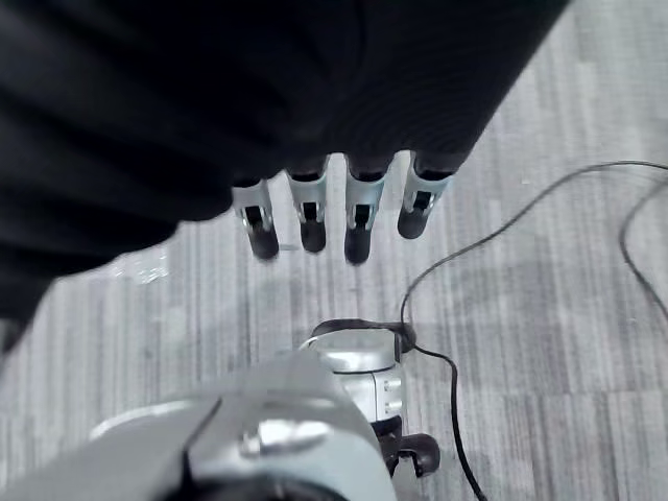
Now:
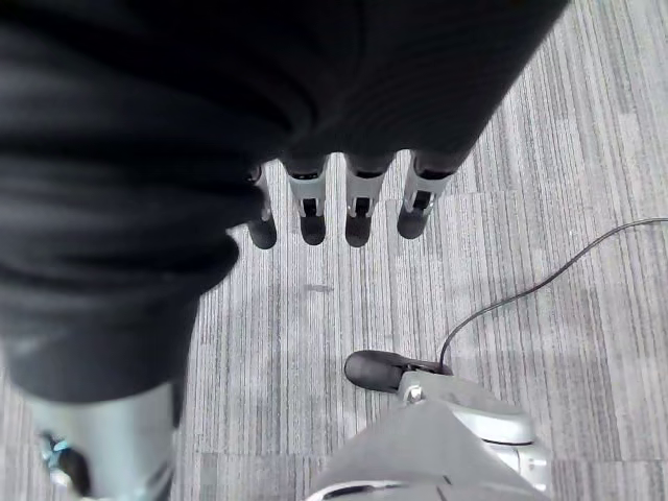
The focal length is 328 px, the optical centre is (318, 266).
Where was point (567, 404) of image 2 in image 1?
[518, 343]
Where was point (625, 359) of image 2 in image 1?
[574, 299]
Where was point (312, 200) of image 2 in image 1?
on the gripper
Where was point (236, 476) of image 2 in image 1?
hidden
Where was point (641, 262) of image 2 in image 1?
[592, 207]
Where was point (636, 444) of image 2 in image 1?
[583, 377]
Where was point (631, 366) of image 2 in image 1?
[580, 306]
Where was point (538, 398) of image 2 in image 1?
[491, 339]
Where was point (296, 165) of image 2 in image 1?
on the gripper
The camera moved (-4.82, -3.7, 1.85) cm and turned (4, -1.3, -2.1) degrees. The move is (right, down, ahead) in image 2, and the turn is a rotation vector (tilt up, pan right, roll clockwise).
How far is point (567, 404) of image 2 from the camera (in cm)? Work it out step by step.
In image 1: (518, 343)
Lens distortion: small
Without the rotation = (518, 343) rotated by (-4, 1.3, 2.1) degrees = (529, 377)
Shift in x = 529 − 567 = -38 px
Pixels from centre = 529 − 318 = 211 px
Depth = (focal length × move right − pixels from centre × move ahead) / shift = (328 × (-4.82) − 211 × 1.85) / (-38) = (-1580.96 − 390.35) / (-38) = -1971.31 / (-38) = 51.9 cm
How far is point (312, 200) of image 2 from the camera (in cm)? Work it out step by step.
In image 1: it moves with the camera, so can't triangulate
Depth ≈ 15.9 cm
